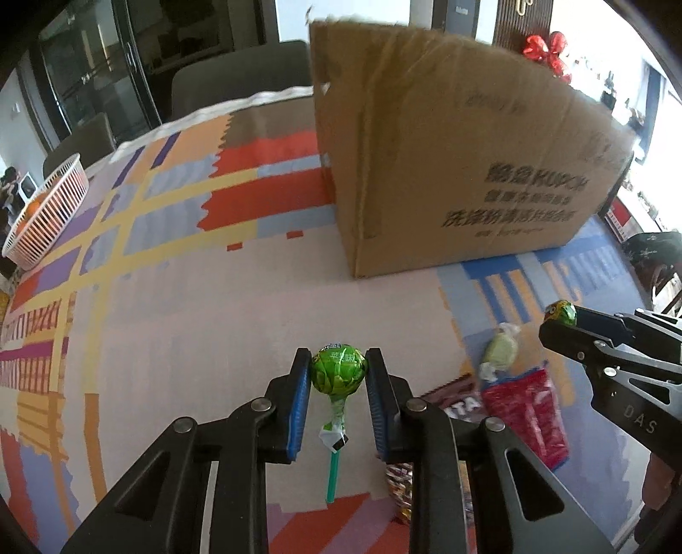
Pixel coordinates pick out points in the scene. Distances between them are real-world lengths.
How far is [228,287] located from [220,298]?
0.033ft

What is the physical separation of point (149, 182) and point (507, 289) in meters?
0.432

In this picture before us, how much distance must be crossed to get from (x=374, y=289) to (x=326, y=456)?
11.1 centimetres

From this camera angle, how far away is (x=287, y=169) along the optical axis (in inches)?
9.93

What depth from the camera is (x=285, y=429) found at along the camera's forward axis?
0.230 ft

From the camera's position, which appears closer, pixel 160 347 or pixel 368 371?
pixel 368 371

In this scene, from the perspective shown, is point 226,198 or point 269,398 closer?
point 269,398

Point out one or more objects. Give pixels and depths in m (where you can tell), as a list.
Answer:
- white basket (47, 209)
- green lollipop (339, 370): 0.103 m

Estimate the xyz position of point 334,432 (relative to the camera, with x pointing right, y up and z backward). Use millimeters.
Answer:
(-1, -63, -104)

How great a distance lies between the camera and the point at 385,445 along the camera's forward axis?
0.218 feet

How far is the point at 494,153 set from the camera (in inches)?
3.71

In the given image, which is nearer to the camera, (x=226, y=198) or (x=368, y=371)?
(x=368, y=371)

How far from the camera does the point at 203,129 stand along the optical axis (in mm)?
344

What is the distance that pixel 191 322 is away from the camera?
167mm

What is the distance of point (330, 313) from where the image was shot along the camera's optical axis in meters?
0.169

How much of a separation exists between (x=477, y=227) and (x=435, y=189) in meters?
0.053

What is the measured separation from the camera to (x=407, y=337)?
0.159m

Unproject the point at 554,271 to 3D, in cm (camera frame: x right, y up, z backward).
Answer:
(20.2, 1.7, -18.2)
